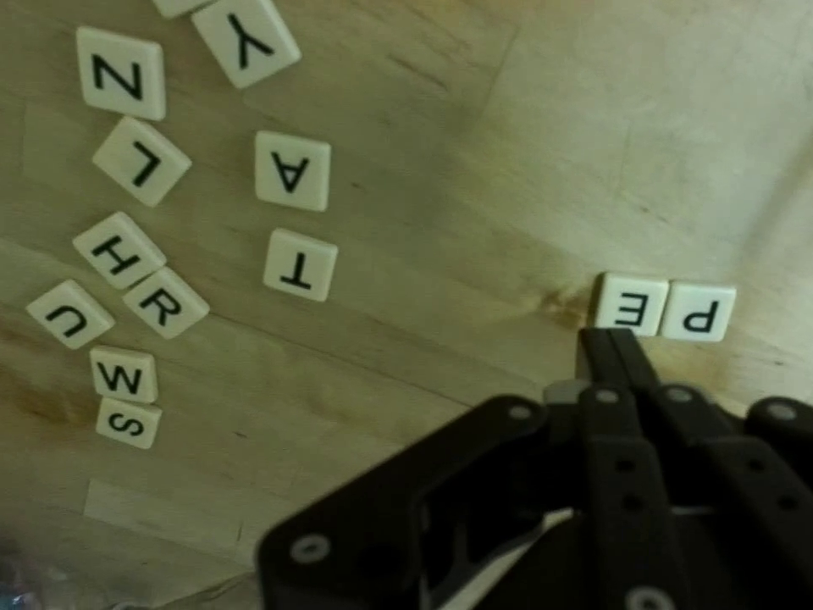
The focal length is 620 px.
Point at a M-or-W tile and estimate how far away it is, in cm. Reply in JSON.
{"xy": [124, 374], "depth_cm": 20.3}
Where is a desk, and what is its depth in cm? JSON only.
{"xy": [486, 179], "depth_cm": 16.8}
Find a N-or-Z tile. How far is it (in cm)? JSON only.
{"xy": [123, 73], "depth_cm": 15.2}
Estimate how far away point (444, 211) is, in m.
0.173
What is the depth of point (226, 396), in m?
0.212
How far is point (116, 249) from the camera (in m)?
0.179
